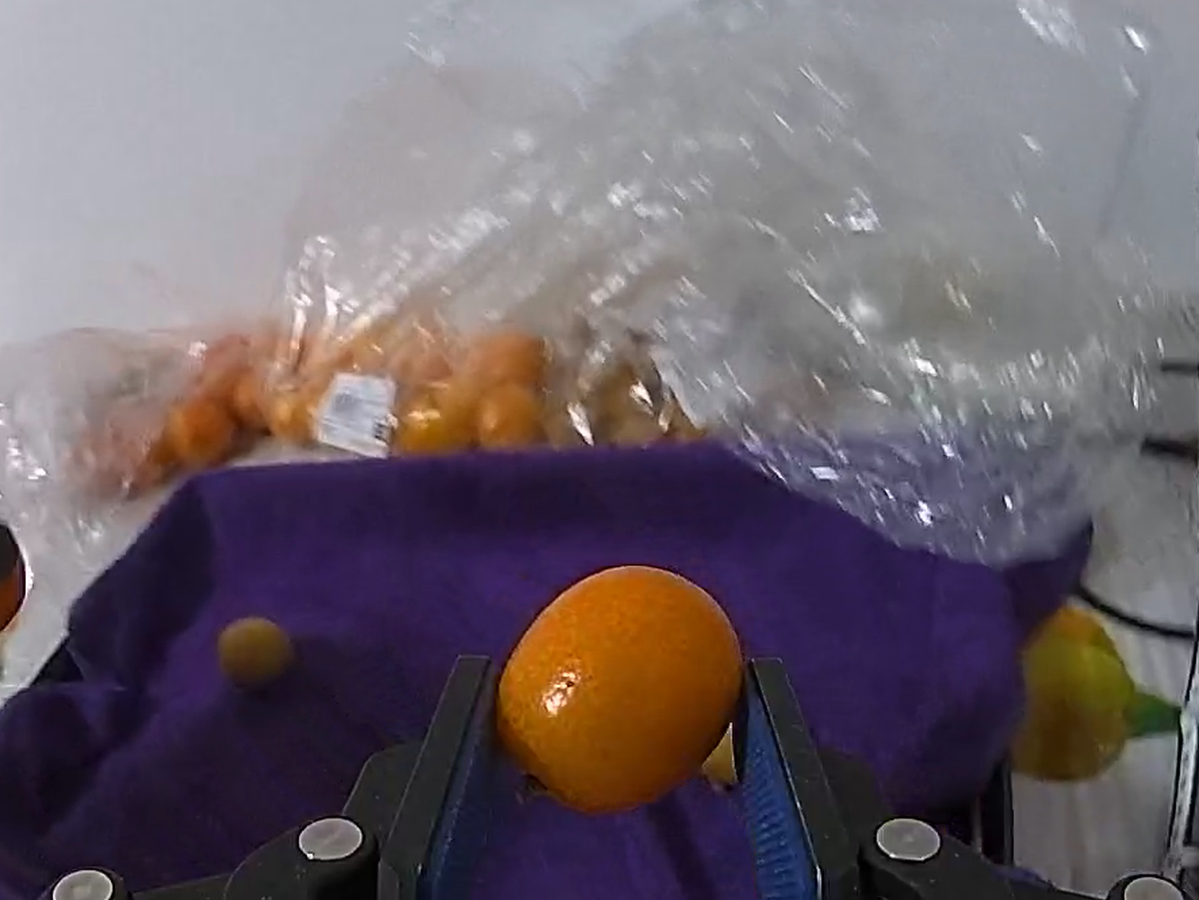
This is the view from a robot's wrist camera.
Can the hand, opened 1.4 cm, get around the small round orange fruit at (620, 686)? No
The small round orange fruit at (620, 686) is how far from the camera (cm)? ~10.4 cm
